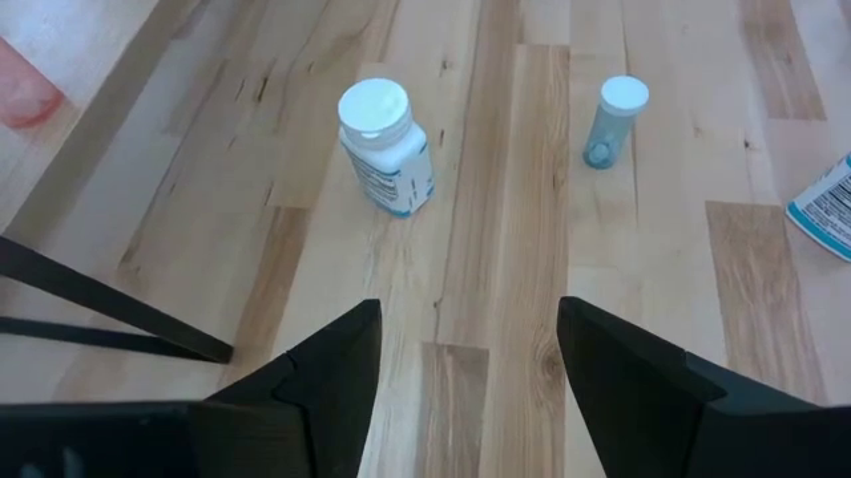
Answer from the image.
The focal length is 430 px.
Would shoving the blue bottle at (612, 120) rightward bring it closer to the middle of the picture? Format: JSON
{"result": "no"}

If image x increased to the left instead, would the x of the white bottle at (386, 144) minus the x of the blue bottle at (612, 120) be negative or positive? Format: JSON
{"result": "positive"}

